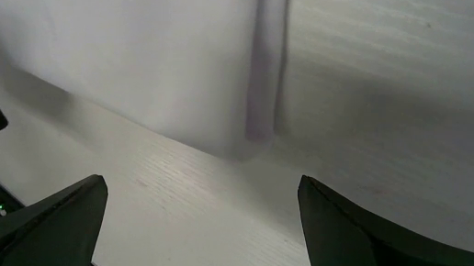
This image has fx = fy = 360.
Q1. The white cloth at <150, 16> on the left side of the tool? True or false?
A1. True.

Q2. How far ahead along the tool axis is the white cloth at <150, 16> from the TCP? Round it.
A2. 3 in.

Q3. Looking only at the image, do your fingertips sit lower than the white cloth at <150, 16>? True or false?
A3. True.

